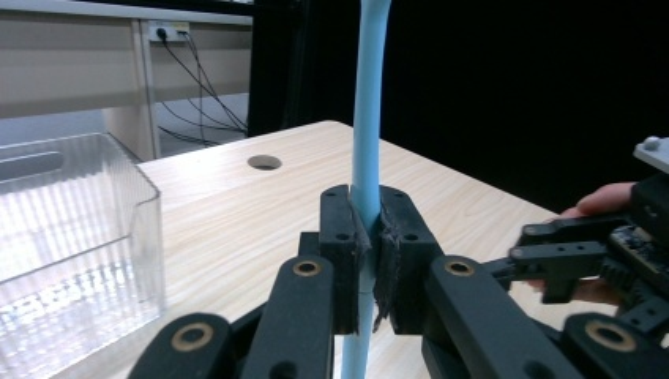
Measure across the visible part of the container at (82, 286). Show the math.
Actual span ≈ 14.9 cm
Edges: (82, 136), (82, 359)
Apparent span = 359 − 136 = 223 px
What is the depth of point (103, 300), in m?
0.210
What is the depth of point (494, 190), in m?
0.543
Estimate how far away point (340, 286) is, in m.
0.081
